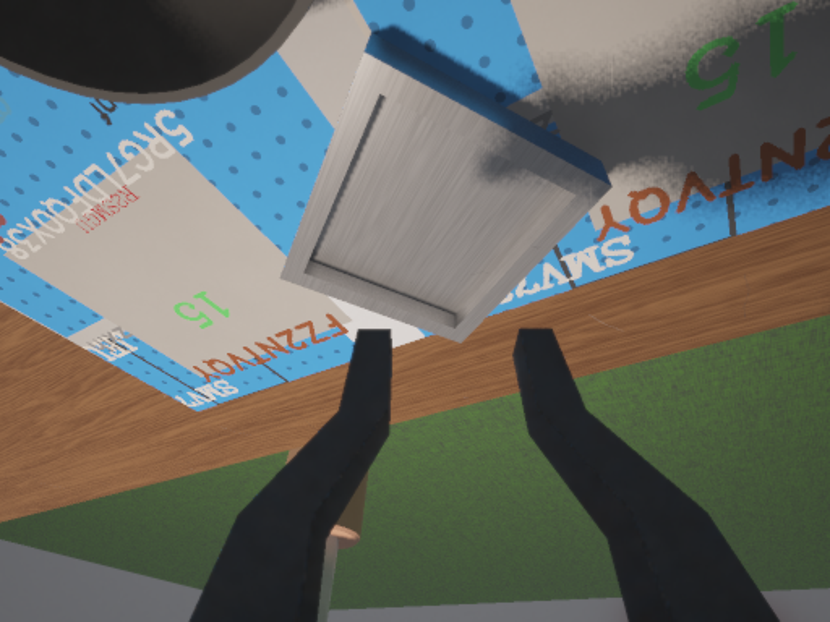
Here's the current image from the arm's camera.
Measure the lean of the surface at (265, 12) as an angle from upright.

approx. 17 deg

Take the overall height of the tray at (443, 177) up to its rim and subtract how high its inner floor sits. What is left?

approx. 0.8 cm

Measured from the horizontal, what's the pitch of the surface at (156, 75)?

approx. 86 deg

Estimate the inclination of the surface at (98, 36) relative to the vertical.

approx. 13 deg

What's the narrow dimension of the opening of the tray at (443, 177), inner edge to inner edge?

approx. 6.9 cm

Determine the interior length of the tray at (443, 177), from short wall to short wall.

approx. 7.8 cm

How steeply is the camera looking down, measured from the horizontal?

approx. 42 deg

